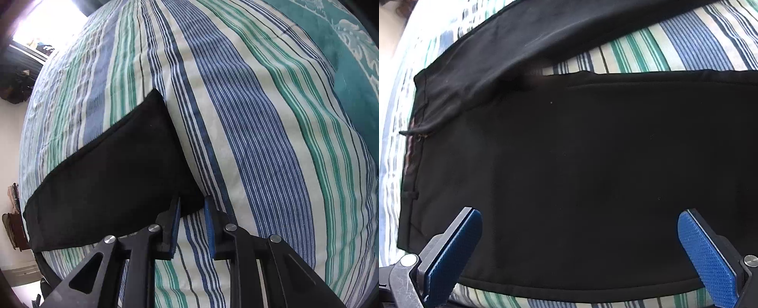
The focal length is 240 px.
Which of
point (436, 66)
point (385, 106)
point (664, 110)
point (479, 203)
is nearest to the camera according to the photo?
point (664, 110)

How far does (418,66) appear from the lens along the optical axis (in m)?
0.447

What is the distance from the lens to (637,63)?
22.7 centimetres

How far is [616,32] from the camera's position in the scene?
9.80 inches

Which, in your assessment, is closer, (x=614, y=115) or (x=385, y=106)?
(x=614, y=115)

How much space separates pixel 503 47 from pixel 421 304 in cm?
32.3

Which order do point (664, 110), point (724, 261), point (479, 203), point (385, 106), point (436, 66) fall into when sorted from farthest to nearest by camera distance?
point (385, 106) → point (436, 66) → point (479, 203) → point (664, 110) → point (724, 261)

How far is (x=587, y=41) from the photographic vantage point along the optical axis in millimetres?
255

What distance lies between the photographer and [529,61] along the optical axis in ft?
0.846

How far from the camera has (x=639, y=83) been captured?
211 mm

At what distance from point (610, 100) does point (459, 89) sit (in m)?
0.212

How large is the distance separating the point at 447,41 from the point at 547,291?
48.4cm

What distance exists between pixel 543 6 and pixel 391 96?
46.2 cm

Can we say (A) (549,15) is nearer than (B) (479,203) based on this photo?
No

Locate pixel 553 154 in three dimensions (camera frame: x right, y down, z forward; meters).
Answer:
(-0.014, 0.001, 0.225)

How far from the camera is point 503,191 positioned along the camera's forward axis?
23.6 cm

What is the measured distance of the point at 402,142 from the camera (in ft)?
1.256

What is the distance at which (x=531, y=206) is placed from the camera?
0.220 m

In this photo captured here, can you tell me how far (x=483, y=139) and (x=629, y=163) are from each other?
0.165m

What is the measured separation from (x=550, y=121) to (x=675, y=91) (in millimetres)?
126

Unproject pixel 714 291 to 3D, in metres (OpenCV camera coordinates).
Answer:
(0.054, 0.053, 0.065)

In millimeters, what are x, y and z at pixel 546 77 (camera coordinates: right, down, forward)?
(-25, -85, 255)

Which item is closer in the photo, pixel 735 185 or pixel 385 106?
pixel 735 185
